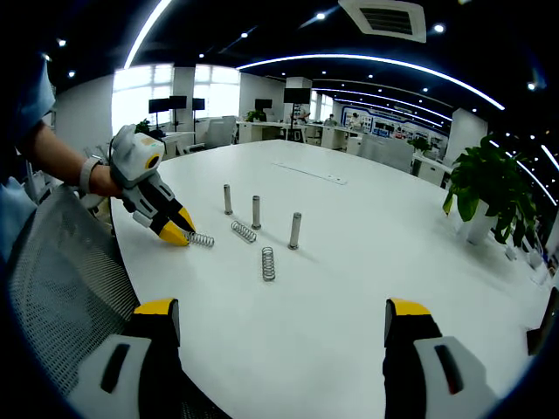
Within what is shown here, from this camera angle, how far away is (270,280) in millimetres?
226

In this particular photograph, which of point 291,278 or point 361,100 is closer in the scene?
point 291,278

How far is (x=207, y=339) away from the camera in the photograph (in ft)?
0.479

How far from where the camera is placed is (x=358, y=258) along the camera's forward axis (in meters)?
0.270

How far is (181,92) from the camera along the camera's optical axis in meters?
3.348

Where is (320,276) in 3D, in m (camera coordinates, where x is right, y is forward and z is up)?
(0.050, 0.238, -0.082)

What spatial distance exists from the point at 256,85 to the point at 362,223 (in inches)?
248.80

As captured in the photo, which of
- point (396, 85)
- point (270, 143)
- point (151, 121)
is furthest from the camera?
point (396, 85)

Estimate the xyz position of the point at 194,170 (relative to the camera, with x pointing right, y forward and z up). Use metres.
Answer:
(-0.316, 0.589, 0.162)

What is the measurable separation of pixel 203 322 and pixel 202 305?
0.95 inches

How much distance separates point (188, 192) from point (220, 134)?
2.493 metres

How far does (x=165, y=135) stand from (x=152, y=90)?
8.867 ft

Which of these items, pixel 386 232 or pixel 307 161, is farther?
pixel 307 161

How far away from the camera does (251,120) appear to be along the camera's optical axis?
391.1 cm

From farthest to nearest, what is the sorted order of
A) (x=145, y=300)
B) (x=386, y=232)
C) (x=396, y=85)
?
1. (x=396, y=85)
2. (x=386, y=232)
3. (x=145, y=300)

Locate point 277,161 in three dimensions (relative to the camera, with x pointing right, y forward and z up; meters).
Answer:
(-0.024, 0.739, 0.228)

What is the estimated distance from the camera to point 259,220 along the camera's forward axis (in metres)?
0.347

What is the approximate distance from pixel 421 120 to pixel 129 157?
26.558ft

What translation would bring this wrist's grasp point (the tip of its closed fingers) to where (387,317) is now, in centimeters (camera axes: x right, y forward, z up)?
(5.8, -4.0, 0.1)

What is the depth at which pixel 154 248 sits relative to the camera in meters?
0.247

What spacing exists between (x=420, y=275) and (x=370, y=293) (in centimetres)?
11.6

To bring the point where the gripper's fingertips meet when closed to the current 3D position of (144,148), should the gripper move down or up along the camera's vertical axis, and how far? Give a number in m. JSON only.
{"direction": "up", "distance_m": 0.152}

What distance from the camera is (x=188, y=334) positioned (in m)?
0.145

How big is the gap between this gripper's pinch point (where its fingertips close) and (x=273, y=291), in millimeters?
93

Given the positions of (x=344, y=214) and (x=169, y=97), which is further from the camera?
(x=169, y=97)

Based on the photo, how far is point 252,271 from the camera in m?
0.236

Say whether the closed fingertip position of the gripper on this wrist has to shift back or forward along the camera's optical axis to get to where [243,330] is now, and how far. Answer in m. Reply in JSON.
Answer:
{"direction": "forward", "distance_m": 0.037}
